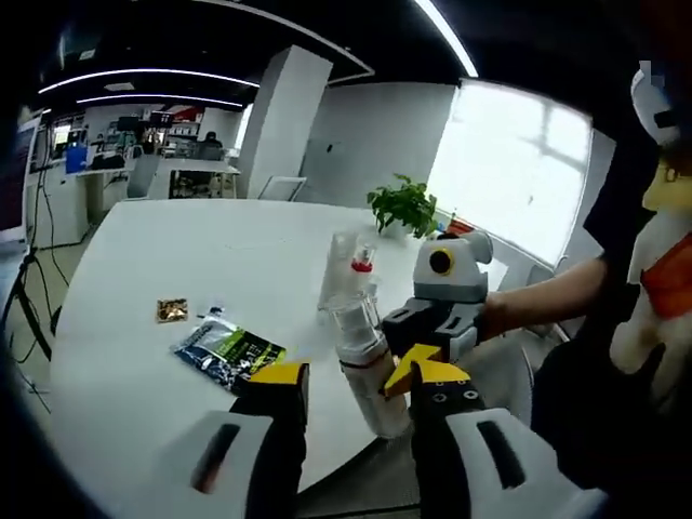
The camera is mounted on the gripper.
camera to the potted plant near column 402, row 205 distance pls
A) 208.4 centimeters
B) 108.4 centimeters
C) 56.4 centimeters
Answer:
B
Which object has the greater depth, the small gold packet near column 171, row 310 or the point at column 377, row 423?
A) the point at column 377, row 423
B) the small gold packet near column 171, row 310
Answer:
B
Out of the point at column 469, row 269 and the green-and-black sachet near column 229, row 351, which is closer in?
A) the point at column 469, row 269
B) the green-and-black sachet near column 229, row 351
Answer:
A
The point at column 434, row 138 vs the point at column 196, row 332: is the first one farther from the camera?
A) No
B) Yes
Answer:
B
Let me know the depth of the point at column 289, row 141.
A) 576.7 centimeters
B) 272.4 centimeters
Answer:
B
Which one is farther, camera-wise: the point at column 244, row 295 or the point at column 205, row 175?
A) the point at column 205, row 175
B) the point at column 244, row 295
Answer:
A
